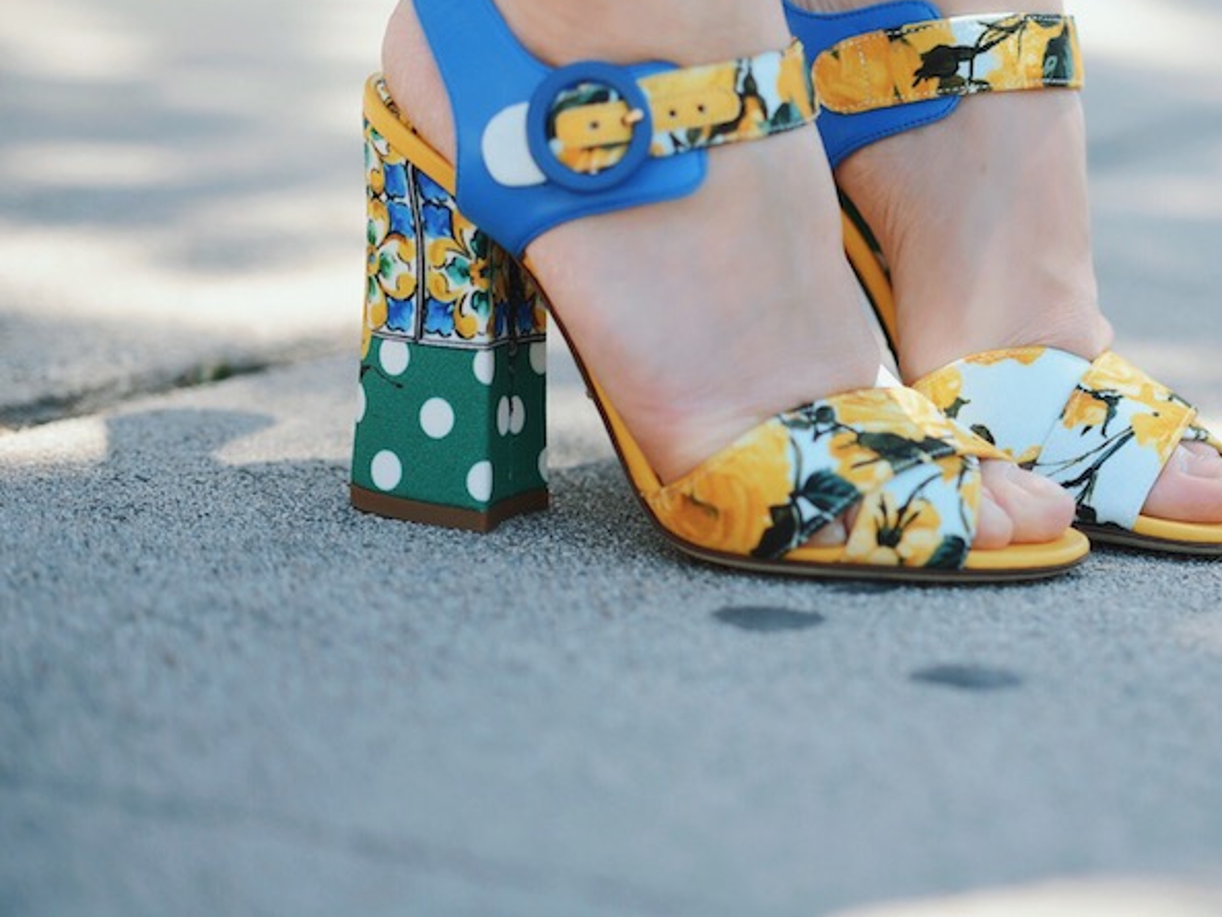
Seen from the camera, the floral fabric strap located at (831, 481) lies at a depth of 80 cm.
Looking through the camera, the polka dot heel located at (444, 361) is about 82 cm away.
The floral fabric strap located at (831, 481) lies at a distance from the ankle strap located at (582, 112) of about 11 cm.
